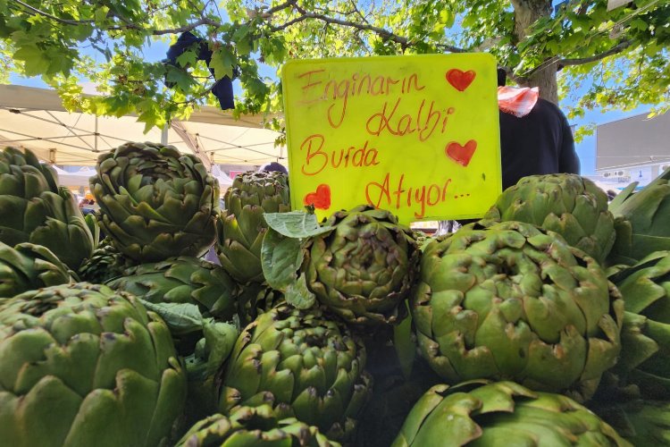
Q1. Looking at this photo, is the green leaf on artichoke located at (296,224) or the green artichoke located at (516,309) farther from where the picture was taken?
A1. green leaf on artichoke

Q2. How far is the yellow sign from where the picture was taken (inches)? Just the number.
A2. 18.5

Q3. Let me know the depth of the spot at pixel (12,280). Give it in inches. Just the number.
A3. 12.5

